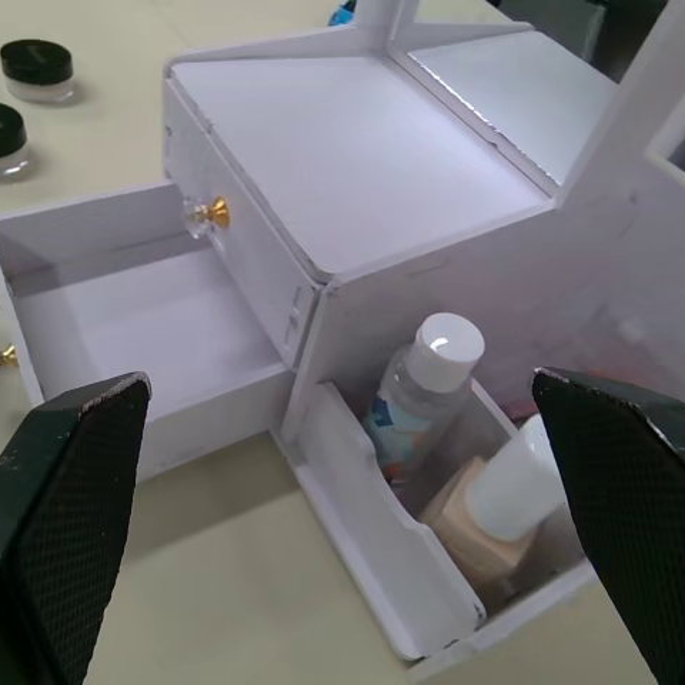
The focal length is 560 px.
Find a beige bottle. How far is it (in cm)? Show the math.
Pixel: (485, 517)
Endpoints: (473, 460), (534, 537)
Size in pixels = √((534 − 473)² + (537 − 460)²) = 98 px
Physical size ≈ 3.3 cm
Distance from the camera = focal length × physical size ÷ size in pixels = 560 × 3.3 ÷ 98 = 18.9 cm
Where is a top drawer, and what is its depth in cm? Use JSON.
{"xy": [277, 288], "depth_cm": 22.0}
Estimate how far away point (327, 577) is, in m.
0.246
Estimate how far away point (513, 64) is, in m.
0.319
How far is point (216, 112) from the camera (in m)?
0.245
